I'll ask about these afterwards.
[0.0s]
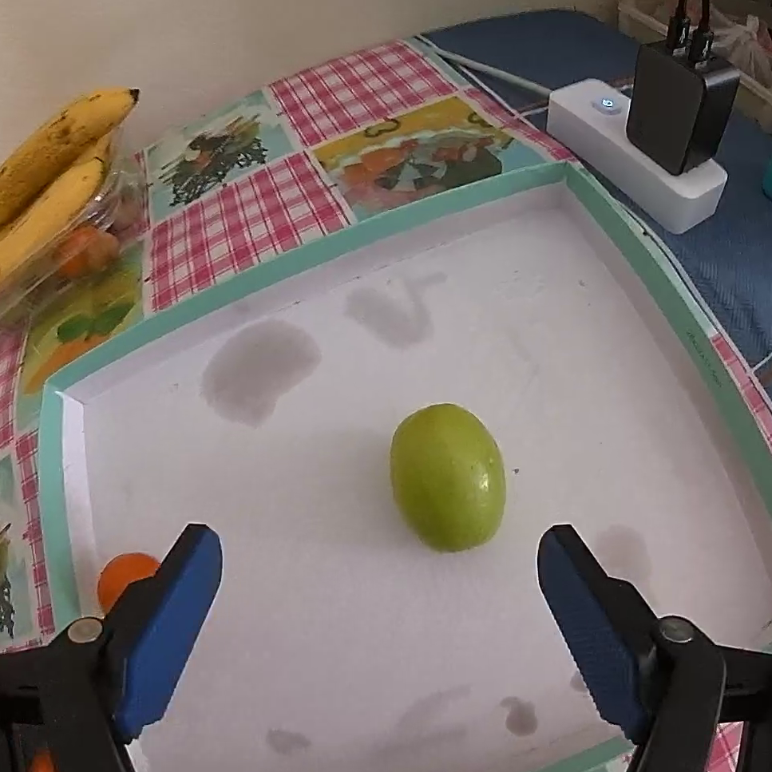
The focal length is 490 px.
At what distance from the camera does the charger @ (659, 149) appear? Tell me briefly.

About 0.197m.

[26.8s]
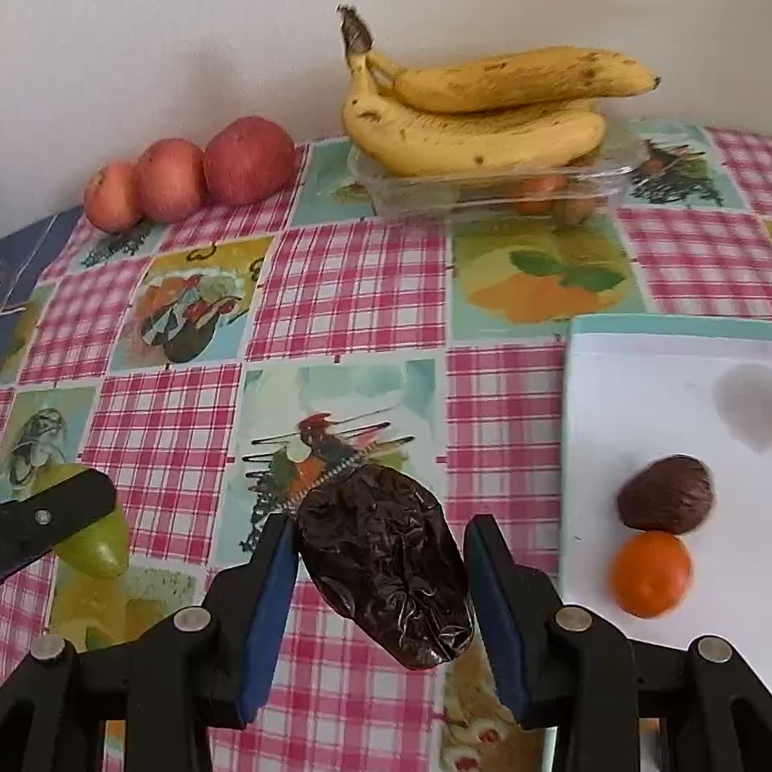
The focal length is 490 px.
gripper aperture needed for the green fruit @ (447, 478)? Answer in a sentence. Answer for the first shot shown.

My estimate is 0.038m.

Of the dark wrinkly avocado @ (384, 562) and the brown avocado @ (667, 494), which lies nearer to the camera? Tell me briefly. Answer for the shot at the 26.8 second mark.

Closer: the dark wrinkly avocado

